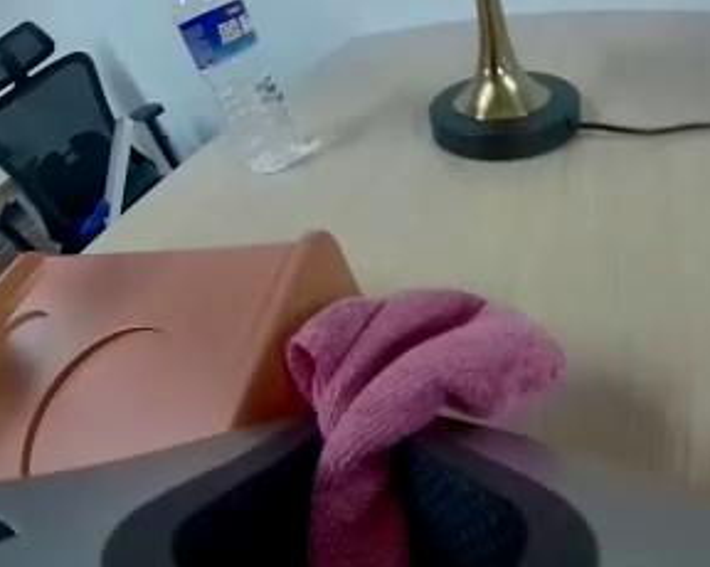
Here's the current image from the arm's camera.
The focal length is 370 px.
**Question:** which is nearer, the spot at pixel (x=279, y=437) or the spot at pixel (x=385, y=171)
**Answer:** The spot at pixel (x=279, y=437), by the look of it.

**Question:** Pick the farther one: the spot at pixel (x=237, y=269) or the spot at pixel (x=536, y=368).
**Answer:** The spot at pixel (x=237, y=269) is further away.

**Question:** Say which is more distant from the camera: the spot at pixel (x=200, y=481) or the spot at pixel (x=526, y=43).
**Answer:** That's the spot at pixel (x=526, y=43).

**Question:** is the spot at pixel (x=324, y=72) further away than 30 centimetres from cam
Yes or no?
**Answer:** Yes.

